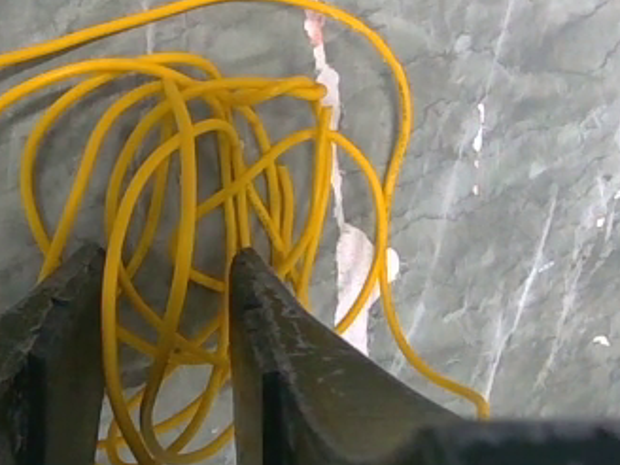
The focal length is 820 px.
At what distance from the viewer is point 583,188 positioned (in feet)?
0.66

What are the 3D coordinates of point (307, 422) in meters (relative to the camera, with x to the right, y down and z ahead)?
(-0.001, 0.017, 0.074)

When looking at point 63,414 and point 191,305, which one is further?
point 191,305

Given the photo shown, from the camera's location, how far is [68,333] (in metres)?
0.10

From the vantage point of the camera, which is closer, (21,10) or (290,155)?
(21,10)

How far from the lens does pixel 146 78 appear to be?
0.14 m

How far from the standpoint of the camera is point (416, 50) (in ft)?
0.55

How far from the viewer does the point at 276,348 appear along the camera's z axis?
3.80 inches

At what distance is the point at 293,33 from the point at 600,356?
0.12m

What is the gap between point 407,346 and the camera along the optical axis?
0.19m

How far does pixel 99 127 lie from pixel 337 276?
62 millimetres

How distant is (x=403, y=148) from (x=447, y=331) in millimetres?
47

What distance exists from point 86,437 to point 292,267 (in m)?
0.06

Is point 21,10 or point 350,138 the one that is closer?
point 21,10

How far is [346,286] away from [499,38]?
0.06 meters

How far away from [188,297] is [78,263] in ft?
0.11

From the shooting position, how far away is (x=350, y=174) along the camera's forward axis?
16.9 centimetres

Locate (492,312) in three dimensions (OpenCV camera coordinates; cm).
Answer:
(4.2, 1.8, 20.0)

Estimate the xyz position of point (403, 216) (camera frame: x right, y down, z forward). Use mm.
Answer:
(19, -4, 179)

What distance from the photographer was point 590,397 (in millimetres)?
226

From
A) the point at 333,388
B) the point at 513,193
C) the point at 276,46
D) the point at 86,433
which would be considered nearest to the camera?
the point at 333,388

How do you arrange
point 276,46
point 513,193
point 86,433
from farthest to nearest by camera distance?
point 513,193 → point 276,46 → point 86,433

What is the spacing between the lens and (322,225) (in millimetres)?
170
